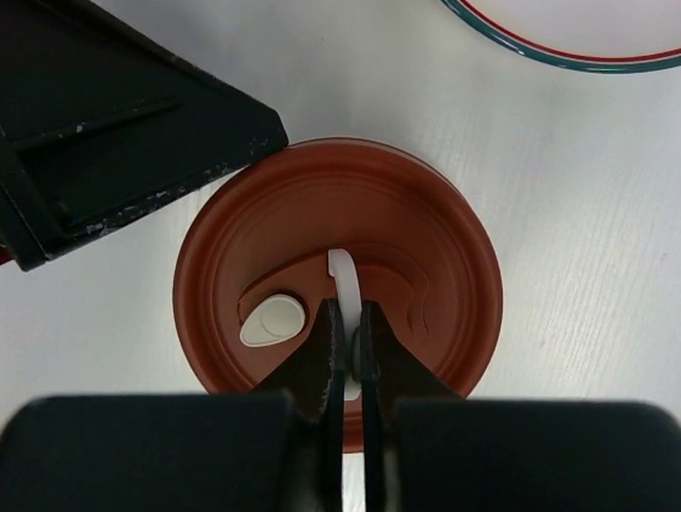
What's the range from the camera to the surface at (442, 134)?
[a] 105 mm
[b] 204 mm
[b] 204 mm
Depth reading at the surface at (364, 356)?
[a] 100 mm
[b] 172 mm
[a] 100 mm
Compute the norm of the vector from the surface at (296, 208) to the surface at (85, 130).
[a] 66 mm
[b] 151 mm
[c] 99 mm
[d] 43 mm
[a] 66 mm
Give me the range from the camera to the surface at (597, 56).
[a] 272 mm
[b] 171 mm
[b] 171 mm
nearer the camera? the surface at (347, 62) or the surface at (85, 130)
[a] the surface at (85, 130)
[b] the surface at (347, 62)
[a] the surface at (85, 130)
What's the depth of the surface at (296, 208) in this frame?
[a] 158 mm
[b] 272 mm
[a] 158 mm
